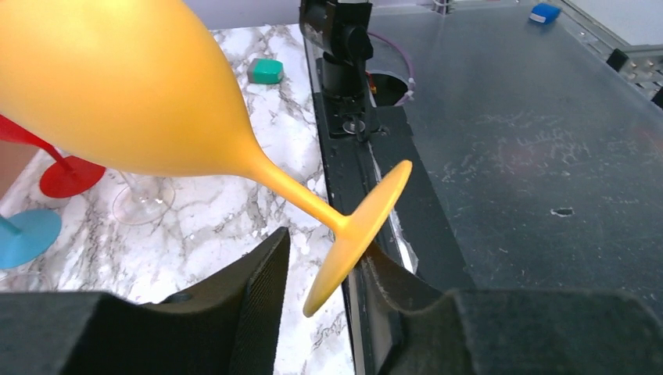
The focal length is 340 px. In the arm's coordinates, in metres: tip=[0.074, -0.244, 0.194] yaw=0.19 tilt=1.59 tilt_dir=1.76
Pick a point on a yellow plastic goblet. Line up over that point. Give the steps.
Yellow plastic goblet: at (118, 82)
Going straight down, the gripper lands at: (318, 234)
Offset right in the picture ≈ -0.061 m
Offset up in the picture ≈ 0.015 m
Picture right, in the arm's axes = (cos(yaw), sin(yaw)) = (cos(0.19), sin(0.19)) = (0.982, 0.189)
Picture up, in the arm's axes = (-sin(yaw), cos(yaw)) = (-0.189, 0.982)
Move = offset right × picture right + offset up × picture up = -0.061 × (0.982, 0.189) + 0.015 × (-0.189, 0.982) = (-0.063, 0.003) m
Goal = tip + move = (0.074, -0.244) + (-0.063, 0.003) = (0.011, -0.241) m
Length of the move = √((-0.063)² + 0.003²) = 0.063 m
Lined up before the move (within 0.02 m)? 0.063 ≥ 0.02, so no
